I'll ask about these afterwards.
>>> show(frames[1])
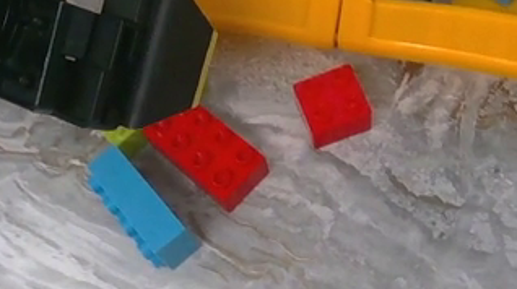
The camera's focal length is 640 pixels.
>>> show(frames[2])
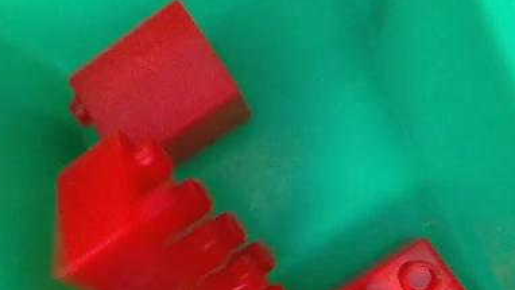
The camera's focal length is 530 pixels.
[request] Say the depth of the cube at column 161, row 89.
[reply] 14.0cm
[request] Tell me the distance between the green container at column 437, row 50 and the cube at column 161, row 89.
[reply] 6.7cm
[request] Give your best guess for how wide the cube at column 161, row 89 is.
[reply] 3.8cm
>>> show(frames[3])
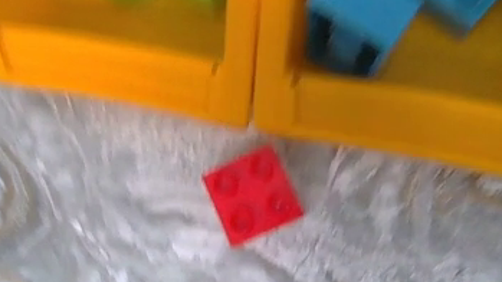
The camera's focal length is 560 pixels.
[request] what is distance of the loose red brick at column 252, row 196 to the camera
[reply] 22.3cm
